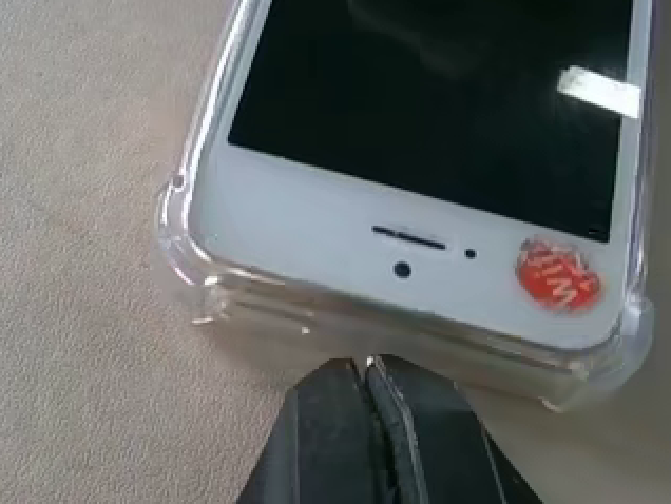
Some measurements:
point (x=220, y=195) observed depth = 9.7 centimetres
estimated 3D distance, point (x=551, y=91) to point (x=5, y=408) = 8.1 centimetres
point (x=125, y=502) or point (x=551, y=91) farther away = point (x=551, y=91)
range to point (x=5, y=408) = 9.8 centimetres
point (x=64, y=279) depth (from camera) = 10.7 centimetres
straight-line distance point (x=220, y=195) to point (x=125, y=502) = 3.8 centimetres
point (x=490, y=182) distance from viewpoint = 10.6 centimetres
